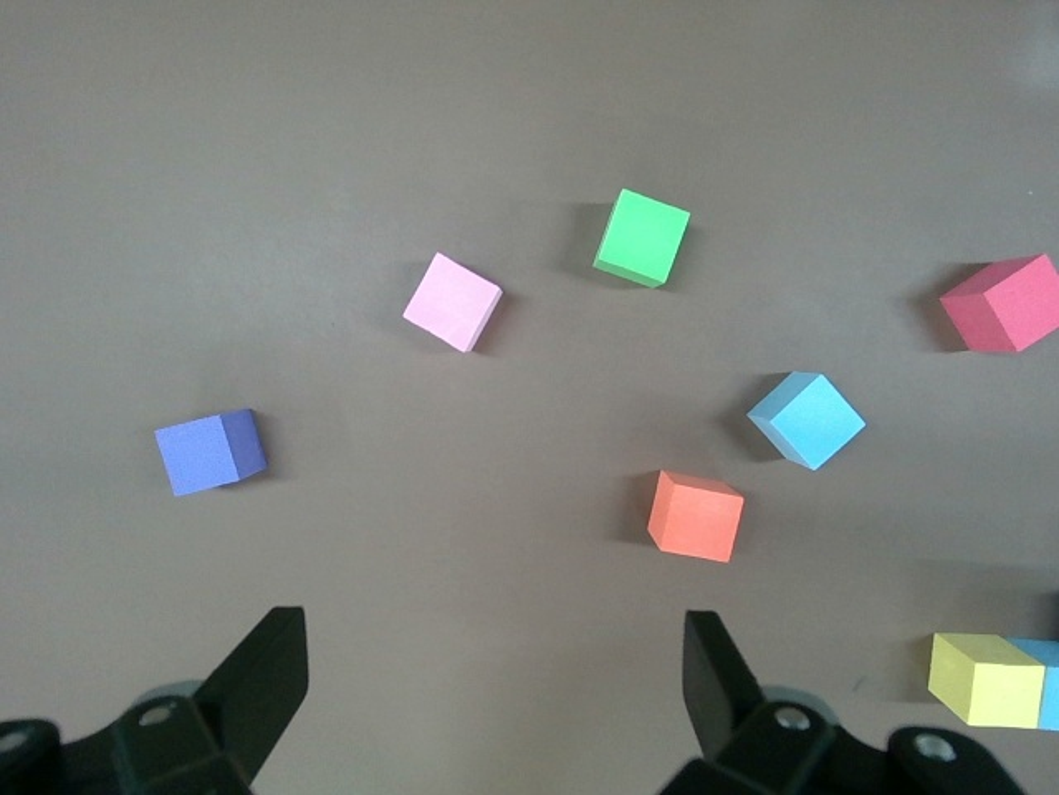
Relative to the orange block located at (x=697, y=512), the purple block located at (x=454, y=302) is on the left in the image.
Toward the green block located at (x=646, y=227), the blue cube located at (x=215, y=451) needs a camera-frame move of 369 mm to the right, 187 mm up and 22 mm back.
the on-screen vertical direction for getting the orange block located at (x=697, y=512) to the green block located at (x=646, y=227) is up
Horizontal move in the image needed to bring the blue cube located at (x=215, y=451) to the blue block located at (x=803, y=414): right.
In image terms, the vertical direction the purple block located at (x=454, y=302) must move to reach the blue cube located at (x=215, y=451) is down.
